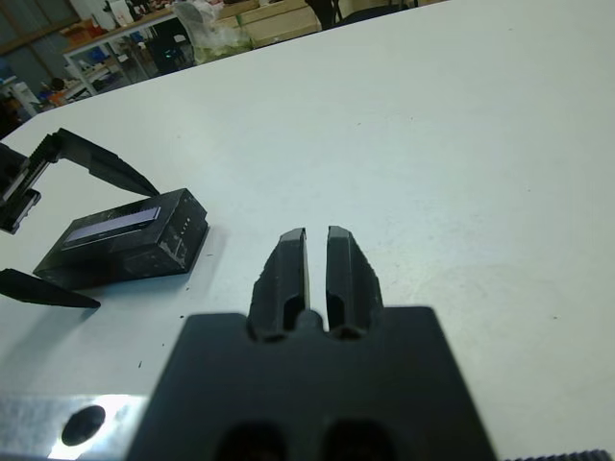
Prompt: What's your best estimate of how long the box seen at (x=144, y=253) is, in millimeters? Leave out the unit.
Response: 117

